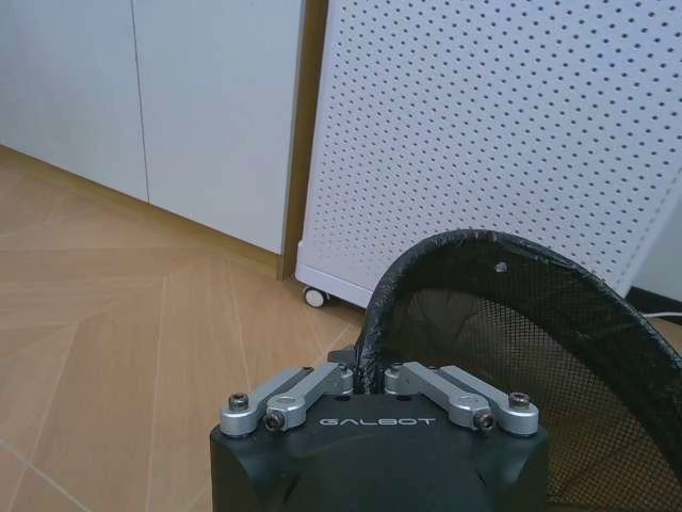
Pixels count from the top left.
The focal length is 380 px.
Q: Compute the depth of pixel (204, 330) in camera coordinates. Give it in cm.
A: ~60.0 cm.
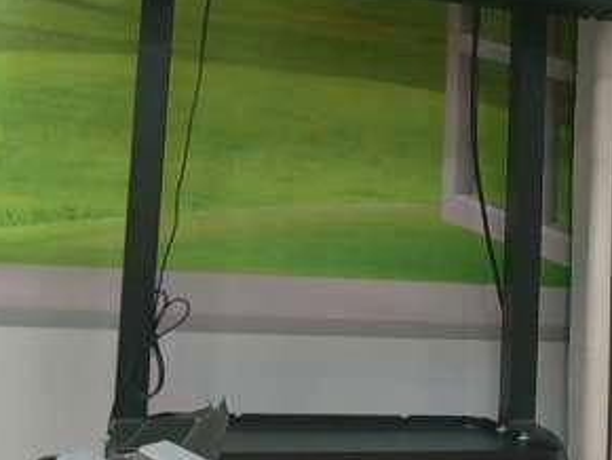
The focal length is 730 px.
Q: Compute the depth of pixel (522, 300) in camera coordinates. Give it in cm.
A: ~87.9 cm.
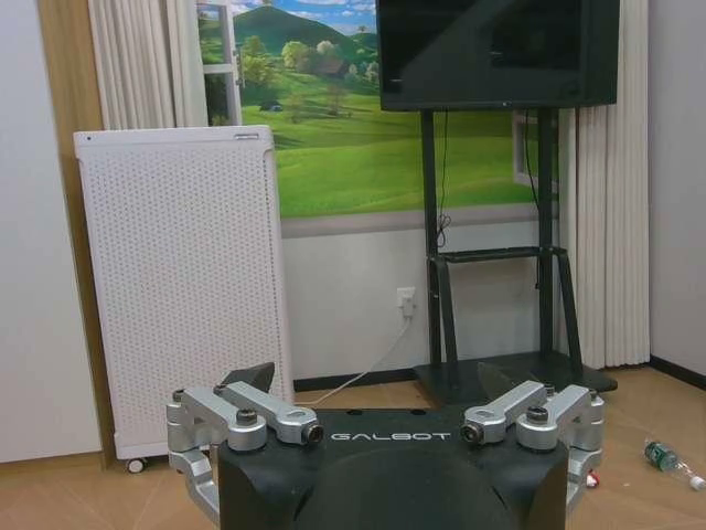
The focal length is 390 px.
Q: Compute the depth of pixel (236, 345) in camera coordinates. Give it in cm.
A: ~105.4 cm.
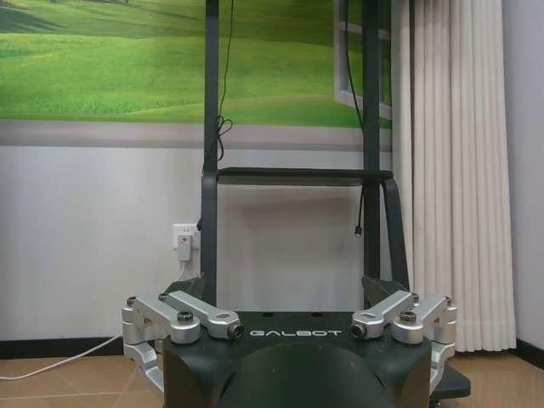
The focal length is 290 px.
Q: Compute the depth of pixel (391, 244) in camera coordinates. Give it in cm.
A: ~72.8 cm.
